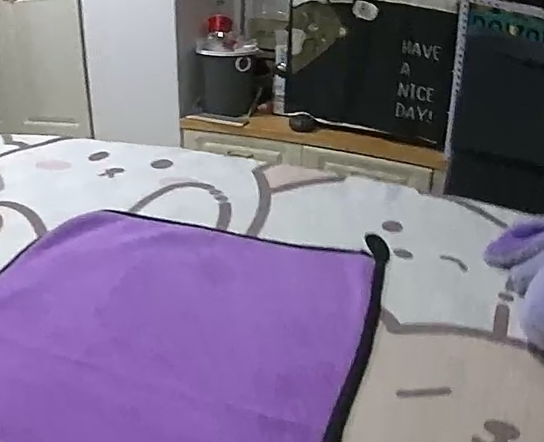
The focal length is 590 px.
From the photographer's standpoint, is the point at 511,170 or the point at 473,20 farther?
the point at 473,20

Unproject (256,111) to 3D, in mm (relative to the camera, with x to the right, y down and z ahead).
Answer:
(-57, -450, 2399)

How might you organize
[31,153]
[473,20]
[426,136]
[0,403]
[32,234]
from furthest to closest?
1. [426,136]
2. [473,20]
3. [31,153]
4. [32,234]
5. [0,403]

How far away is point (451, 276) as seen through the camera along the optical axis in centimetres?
47.1

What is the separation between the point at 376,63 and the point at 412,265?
1.73 meters

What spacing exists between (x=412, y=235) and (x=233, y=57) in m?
1.84

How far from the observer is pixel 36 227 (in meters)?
0.53

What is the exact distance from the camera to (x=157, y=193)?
1.925ft

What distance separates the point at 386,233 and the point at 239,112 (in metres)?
1.88

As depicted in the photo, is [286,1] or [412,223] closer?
[412,223]

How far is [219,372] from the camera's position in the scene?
35.5 centimetres

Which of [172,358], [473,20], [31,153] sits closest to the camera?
[172,358]

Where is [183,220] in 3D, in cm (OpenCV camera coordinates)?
(-8.0, -0.1, 53.5)

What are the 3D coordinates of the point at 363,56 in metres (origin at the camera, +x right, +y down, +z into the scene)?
(0.333, -0.605, 2.085)

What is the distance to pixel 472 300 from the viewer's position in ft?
1.45

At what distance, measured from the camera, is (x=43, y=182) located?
61.4cm

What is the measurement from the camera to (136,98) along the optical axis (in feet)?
7.78

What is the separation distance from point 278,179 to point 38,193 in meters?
0.25

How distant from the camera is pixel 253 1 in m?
2.51

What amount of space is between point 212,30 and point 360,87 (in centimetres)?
65.9

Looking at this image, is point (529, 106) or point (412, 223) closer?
point (412, 223)

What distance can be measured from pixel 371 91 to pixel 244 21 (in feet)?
2.44

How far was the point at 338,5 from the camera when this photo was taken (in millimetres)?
2042
